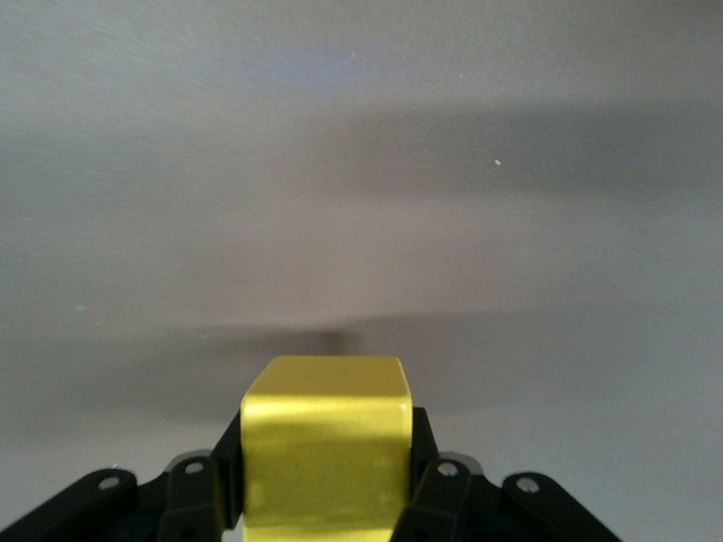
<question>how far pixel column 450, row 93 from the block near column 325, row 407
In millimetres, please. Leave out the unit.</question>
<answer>120</answer>
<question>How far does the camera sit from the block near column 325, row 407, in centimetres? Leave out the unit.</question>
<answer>13.2</answer>
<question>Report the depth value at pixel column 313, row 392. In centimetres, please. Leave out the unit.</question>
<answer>13.7</answer>
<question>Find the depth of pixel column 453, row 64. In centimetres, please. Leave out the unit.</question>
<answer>15.9</answer>
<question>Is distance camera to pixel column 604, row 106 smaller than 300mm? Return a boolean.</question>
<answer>true</answer>
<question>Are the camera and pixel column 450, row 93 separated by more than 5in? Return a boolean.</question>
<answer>true</answer>
